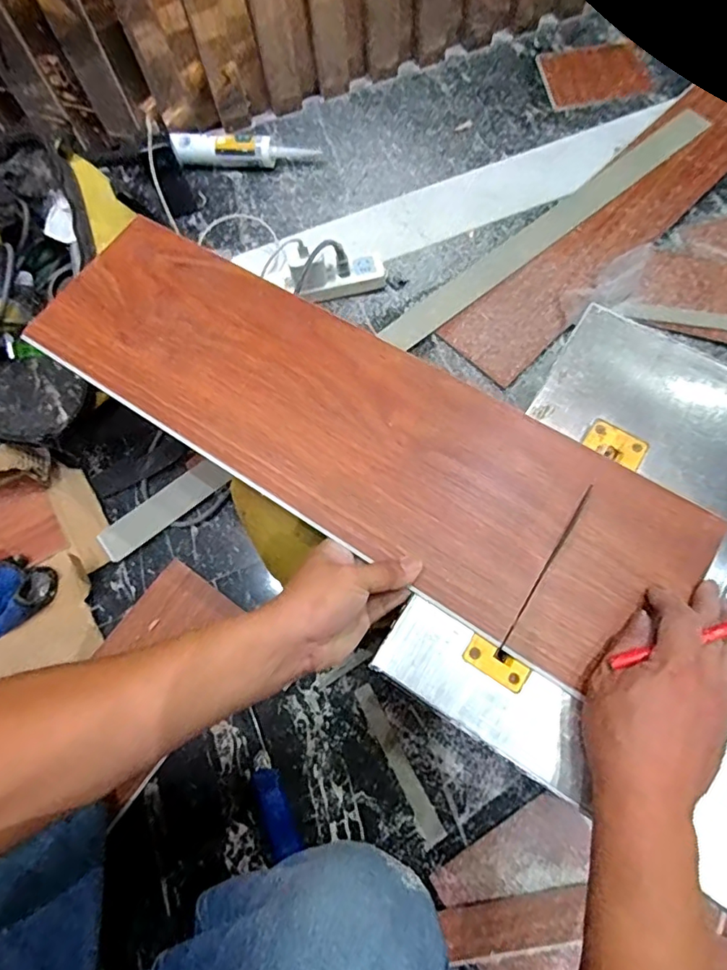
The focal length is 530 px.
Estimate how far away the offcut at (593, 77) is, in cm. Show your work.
Endpoints: (543, 85), (647, 68)
True size ≈ 20.4 cm
Size in pixels = sqrt((647 - 543)^2 + (85 - 68)^2) = 105 px
Distance = focal length * true size / size in pixels = 530 * 20.4 / 105 = 103.0 cm
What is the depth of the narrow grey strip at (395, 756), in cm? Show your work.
Endpoints: (360, 687), (438, 844)
True size ≈ 21.0 cm
Size in pixels = sqrt((438 - 360)^2 + (844 - 687)^2) = 175 px
Distance = focal length * true size / size in pixels = 530 * 21.0 / 175 = 63.6 cm
